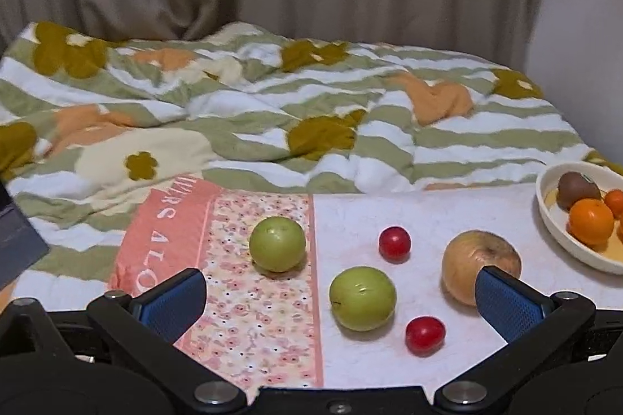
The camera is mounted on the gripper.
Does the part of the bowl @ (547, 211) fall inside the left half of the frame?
no
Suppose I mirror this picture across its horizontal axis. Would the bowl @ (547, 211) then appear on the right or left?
right
